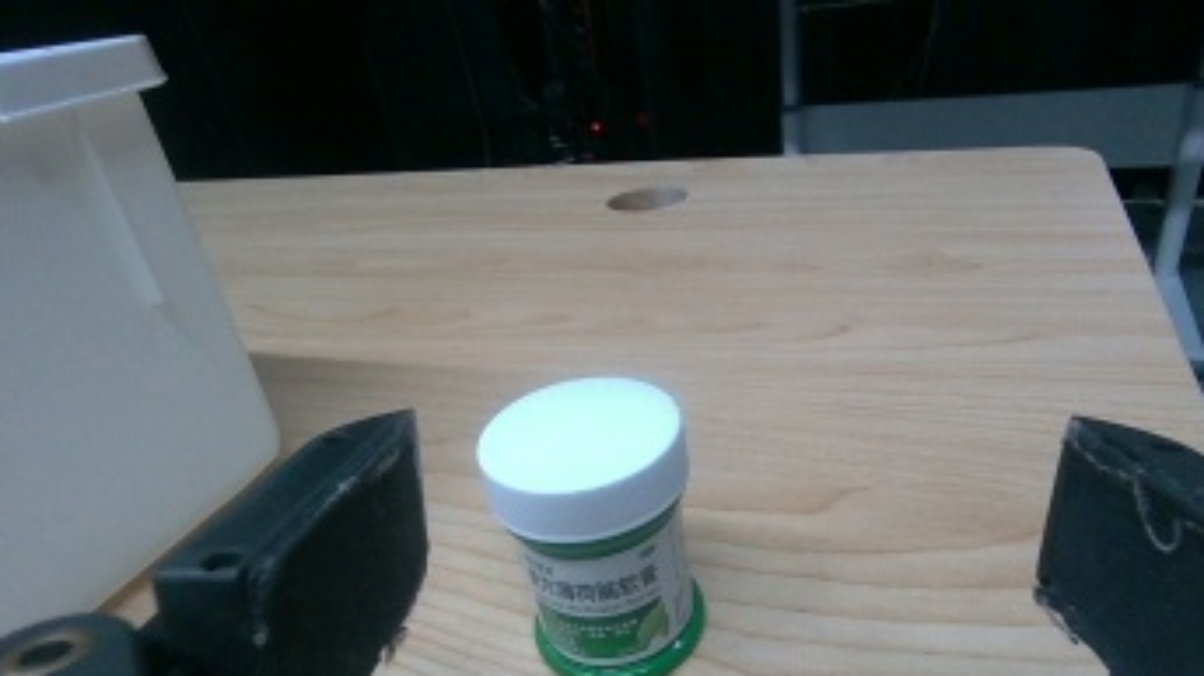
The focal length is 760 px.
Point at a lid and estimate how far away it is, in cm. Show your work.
Pixel: (582, 457)
Endpoints: (485, 479), (684, 440)
Size in pixels = √((684 - 485)² + (479 - 440)²) = 203 px
Real size ≈ 3.8 cm
Depth = focal length · real size / size in pixels = 760 · 3.8 / 203 = 14.2 cm
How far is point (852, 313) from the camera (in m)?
0.30
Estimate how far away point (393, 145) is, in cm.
199.7
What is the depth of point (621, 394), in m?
0.16
